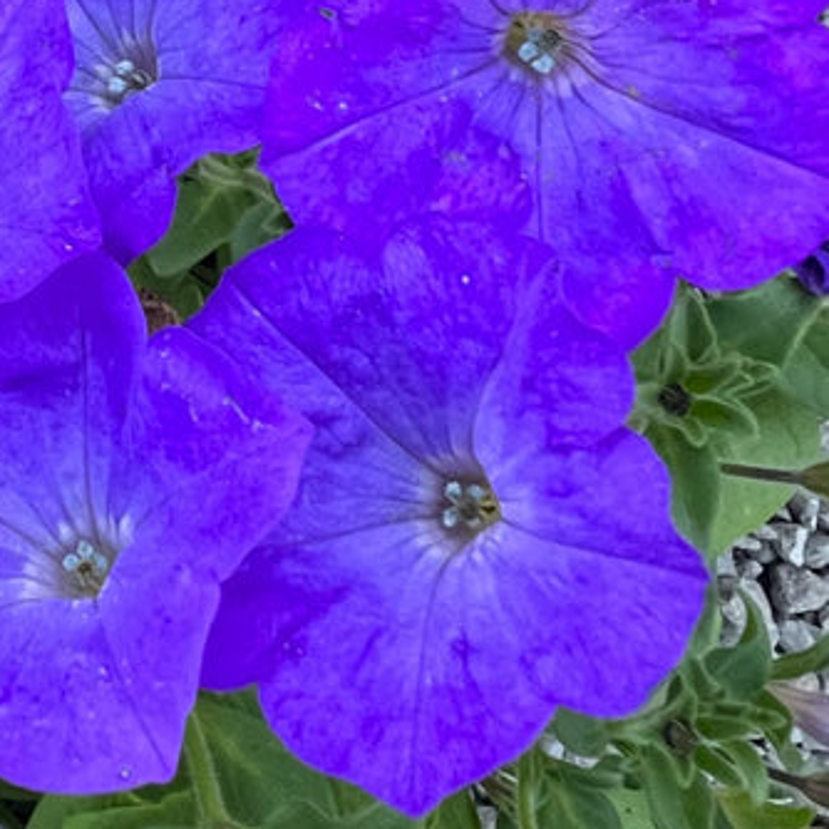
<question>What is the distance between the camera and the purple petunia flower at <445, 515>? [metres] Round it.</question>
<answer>0.34m.</answer>
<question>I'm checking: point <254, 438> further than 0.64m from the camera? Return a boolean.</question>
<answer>False</answer>
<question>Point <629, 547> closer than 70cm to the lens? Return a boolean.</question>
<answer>True</answer>
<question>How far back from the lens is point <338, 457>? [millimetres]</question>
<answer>335mm.</answer>
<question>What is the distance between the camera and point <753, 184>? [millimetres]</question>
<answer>336mm.</answer>
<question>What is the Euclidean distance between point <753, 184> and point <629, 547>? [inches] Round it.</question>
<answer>2in.</answer>
